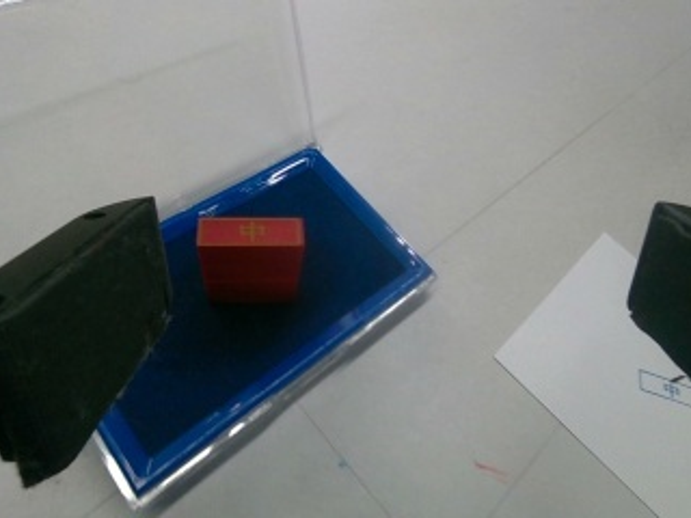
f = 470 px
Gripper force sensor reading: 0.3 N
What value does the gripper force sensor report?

0.3 N

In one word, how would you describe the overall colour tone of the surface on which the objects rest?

Grey

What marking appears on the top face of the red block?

A gold-coloured character, 中

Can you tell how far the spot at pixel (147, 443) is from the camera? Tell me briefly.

15.1 cm, roughly.

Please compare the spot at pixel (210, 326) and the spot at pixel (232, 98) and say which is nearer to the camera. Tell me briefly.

The spot at pixel (210, 326), by the look of it.

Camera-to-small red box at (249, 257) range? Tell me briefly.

It's about 15.1 cm away.

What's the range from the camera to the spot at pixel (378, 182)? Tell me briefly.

23.9 cm from the camera.

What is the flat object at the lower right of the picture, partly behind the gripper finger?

It is a piece of white paper.

